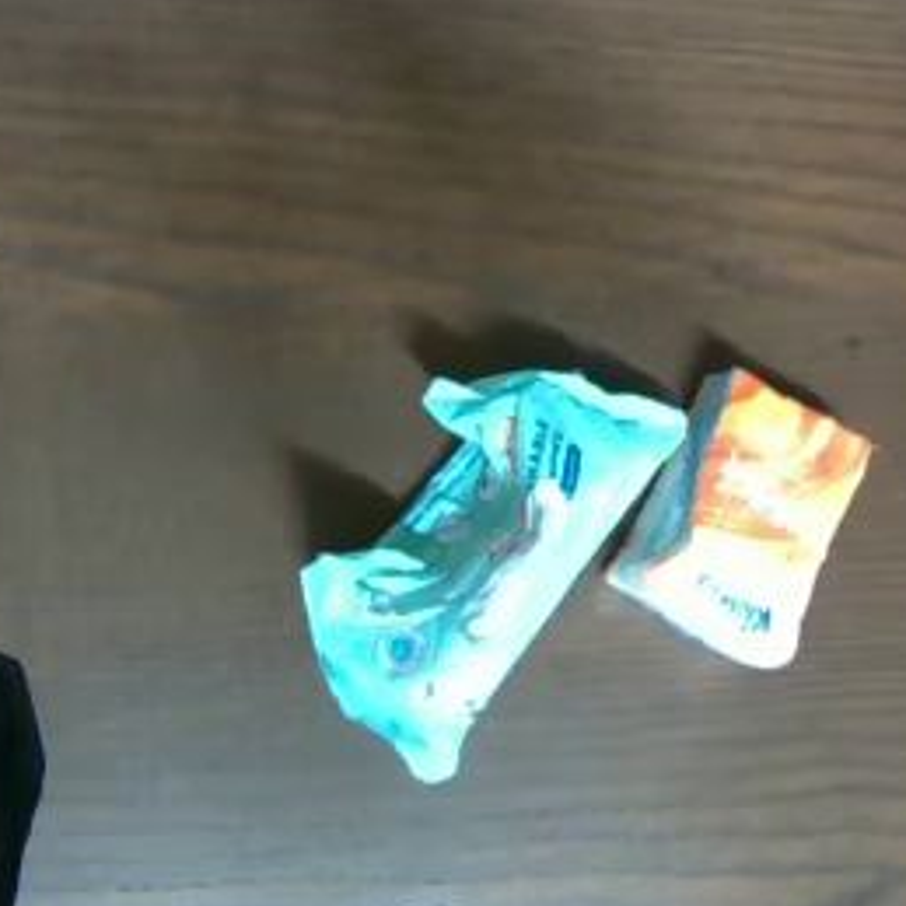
How wide is the snack packet located at (722, 557) where the fingers would close on it? Give it in centimetres.
About 5.3 cm, judging by the image.
For this image, determine the depth of the snack packet located at (722, 557). Give it in centimetres.
Looks like 31.8 cm.
